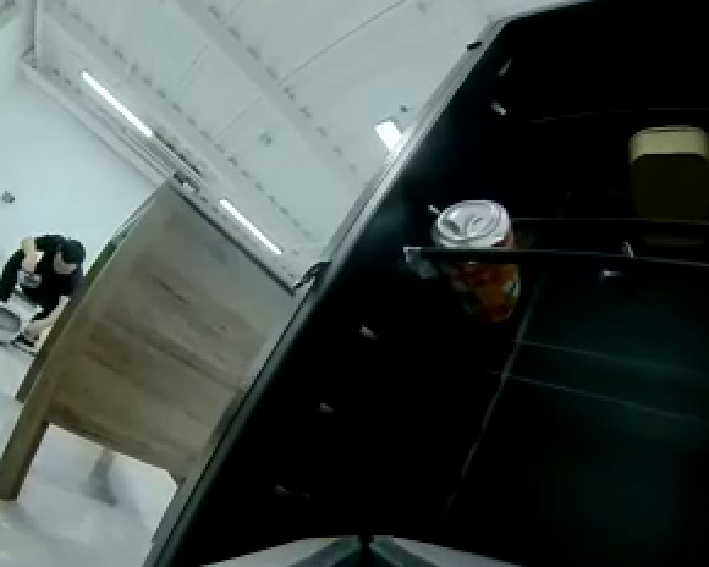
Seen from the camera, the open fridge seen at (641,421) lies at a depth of 33.8 cm.
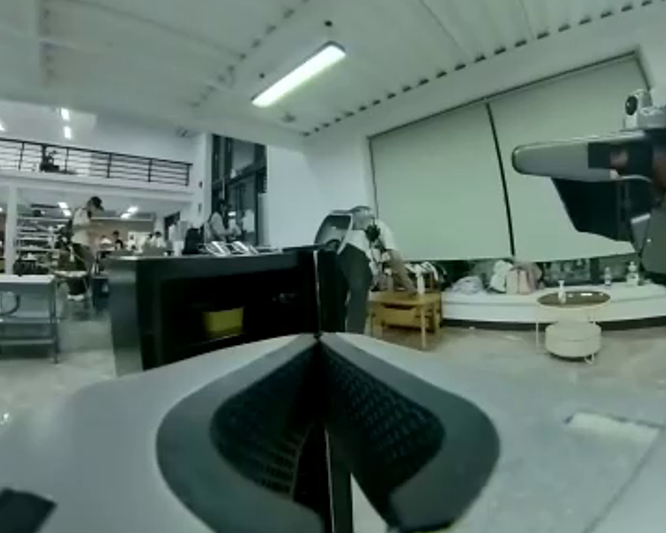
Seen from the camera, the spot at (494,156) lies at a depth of 278.2 cm.
